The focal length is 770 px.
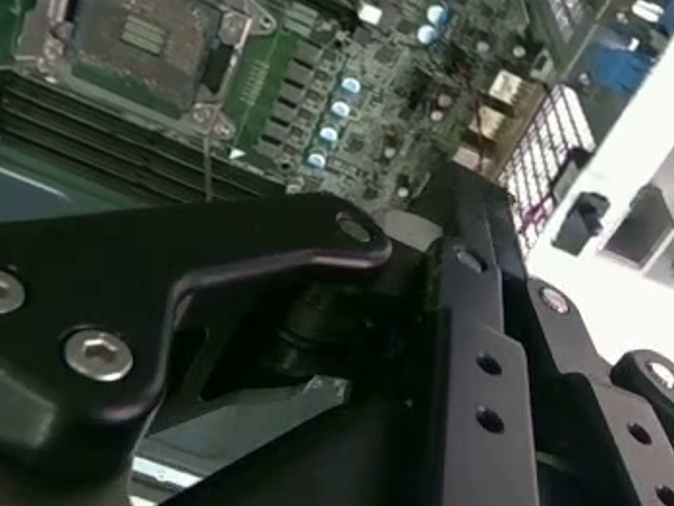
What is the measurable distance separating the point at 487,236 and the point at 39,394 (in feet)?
0.278

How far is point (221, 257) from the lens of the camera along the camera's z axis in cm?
9.4

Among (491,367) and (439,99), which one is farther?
(439,99)

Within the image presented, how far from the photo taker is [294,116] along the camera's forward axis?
1.181ft

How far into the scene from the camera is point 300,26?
0.337 metres

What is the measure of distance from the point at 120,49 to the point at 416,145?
140 mm

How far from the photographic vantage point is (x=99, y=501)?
7.2cm

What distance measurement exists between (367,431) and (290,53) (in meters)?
0.283

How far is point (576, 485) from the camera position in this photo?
0.088 meters

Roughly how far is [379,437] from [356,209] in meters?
0.042

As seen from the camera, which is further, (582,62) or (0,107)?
(0,107)

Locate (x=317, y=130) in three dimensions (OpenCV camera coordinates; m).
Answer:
(-0.009, -0.058, 0.363)

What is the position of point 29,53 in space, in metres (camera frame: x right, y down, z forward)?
(-0.137, -0.090, 0.355)

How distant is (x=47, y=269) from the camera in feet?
0.264

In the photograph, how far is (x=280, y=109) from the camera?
353 mm

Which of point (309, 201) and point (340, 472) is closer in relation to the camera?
point (340, 472)

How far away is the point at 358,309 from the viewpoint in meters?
0.109

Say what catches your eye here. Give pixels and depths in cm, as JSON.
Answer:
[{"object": "socket", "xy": [143, 28], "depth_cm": 34.5}]
